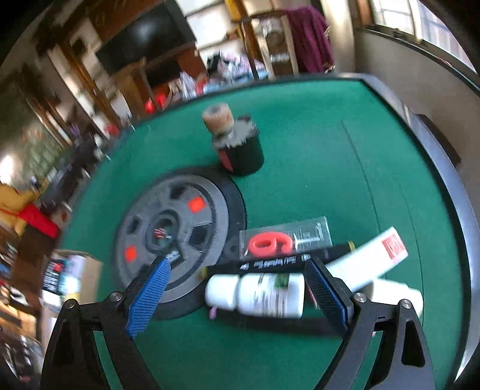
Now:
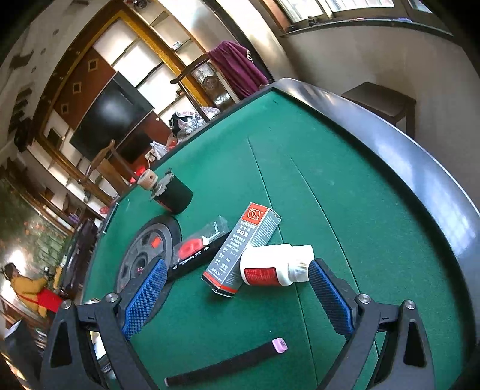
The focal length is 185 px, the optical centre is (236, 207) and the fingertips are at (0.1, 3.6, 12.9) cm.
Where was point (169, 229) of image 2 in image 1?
[223, 194]
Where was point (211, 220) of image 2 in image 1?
[309, 216]
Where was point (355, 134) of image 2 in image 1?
[445, 182]
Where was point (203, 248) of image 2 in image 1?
[300, 255]
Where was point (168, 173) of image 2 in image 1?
[242, 120]
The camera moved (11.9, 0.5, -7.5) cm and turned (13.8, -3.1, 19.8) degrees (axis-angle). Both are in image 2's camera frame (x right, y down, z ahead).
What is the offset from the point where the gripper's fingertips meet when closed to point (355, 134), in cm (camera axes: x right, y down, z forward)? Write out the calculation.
In image 1: (445, 182)
Lens distortion: too large to triangulate
Estimated depth ≈ 18.7 cm
Right of the camera ≈ 15.3 cm
Down from the camera ≈ -9.3 cm
From the fingertips = (right, down, depth) − fingertips = (15.3, -9.3, 18.7) − (0.1, 3.6, 12.9) = (15.2, -12.9, 5.8) cm
Between the fingers? no
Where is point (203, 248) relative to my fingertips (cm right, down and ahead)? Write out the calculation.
In image 1: (300, 255)
Lens distortion: small
With the camera's turn undone = (300, 255) rotated by (-13.8, 3.1, -19.8) degrees = (339, 277)
Disparity in x = 339 − 203 = 136 px
Pixels from centre = 339 − 236 = 103 px
Depth = (focal length × move right − pixels from centre × move ahead) ÷ disparity = (185 × 11.9 − 103 × (-7.5)) ÷ 136 = (2201.5 − (-772.5)) ÷ 136 = 2974 ÷ 136 = 21.9 cm
Right of the camera ≈ -4.0 cm
Down from the camera ≈ 5.1 cm
From the fingertips = (right, down, depth) − fingertips = (-4.0, 5.1, 21.9) − (0.1, 3.6, 12.9) = (-4.1, 1.5, 9.0) cm
Between the fingers? no
